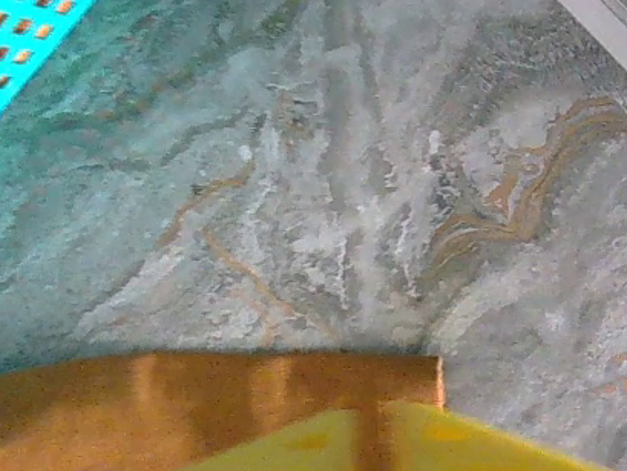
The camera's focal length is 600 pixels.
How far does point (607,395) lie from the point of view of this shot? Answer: 18.4 cm
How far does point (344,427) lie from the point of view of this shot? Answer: 8.5 cm
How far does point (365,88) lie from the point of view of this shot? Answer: 19.4 cm
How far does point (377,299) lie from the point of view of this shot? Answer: 19.7 cm
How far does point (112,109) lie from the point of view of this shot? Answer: 21.2 cm
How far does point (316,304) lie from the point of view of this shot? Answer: 20.1 cm
